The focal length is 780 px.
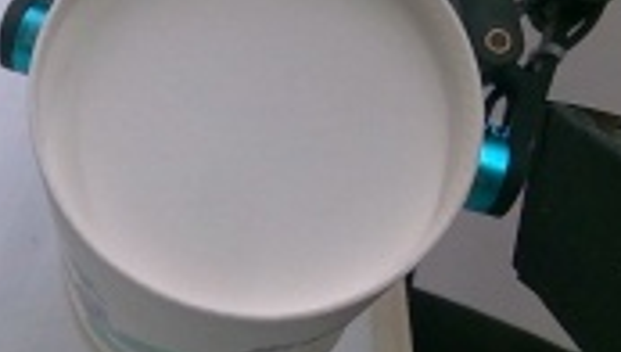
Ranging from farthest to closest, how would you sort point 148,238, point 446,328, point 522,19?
point 446,328, point 522,19, point 148,238

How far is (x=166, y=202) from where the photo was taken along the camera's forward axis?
9.2cm

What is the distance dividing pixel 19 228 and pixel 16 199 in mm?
13

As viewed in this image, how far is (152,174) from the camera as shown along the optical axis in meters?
0.093

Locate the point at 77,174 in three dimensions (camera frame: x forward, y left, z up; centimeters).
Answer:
(9.2, 2.8, 0.0)

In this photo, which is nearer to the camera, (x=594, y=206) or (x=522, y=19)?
(x=594, y=206)

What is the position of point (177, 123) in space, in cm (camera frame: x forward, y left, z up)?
(9.6, 1.7, 0.7)

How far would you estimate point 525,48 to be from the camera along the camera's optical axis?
16.6 cm

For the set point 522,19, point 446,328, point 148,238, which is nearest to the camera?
point 148,238

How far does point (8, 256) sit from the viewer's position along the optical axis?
241mm

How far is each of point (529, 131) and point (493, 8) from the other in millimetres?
24

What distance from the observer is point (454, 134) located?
0.333 feet

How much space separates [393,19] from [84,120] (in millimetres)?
43

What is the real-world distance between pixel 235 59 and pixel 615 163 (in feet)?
0.149

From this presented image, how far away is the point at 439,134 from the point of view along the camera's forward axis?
0.102 metres

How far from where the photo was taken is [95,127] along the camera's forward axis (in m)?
0.094

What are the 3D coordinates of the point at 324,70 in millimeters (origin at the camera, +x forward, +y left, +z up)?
(103, -1, 14)

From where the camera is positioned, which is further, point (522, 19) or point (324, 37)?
point (522, 19)

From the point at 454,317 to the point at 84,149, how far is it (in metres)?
0.321

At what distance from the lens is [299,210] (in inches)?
3.73

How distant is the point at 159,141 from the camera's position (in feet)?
0.312
